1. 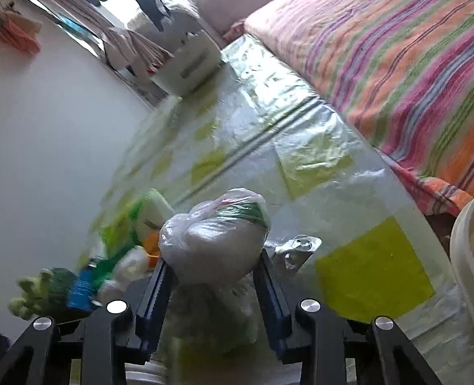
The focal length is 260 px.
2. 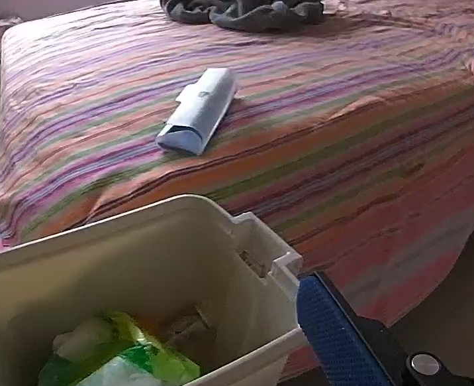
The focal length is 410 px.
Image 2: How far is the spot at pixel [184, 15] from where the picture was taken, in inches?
36.7 in
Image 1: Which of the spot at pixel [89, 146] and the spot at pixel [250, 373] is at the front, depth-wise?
The spot at pixel [250, 373]
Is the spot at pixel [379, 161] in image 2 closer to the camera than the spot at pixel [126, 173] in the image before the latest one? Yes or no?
Yes
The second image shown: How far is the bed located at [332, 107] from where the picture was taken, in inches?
19.8 in
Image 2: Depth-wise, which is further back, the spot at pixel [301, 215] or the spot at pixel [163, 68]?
The spot at pixel [163, 68]
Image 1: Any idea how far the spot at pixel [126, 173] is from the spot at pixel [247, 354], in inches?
22.6 in
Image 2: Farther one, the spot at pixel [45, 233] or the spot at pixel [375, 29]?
The spot at pixel [375, 29]
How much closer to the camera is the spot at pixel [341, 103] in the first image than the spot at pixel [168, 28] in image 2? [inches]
24.9 in
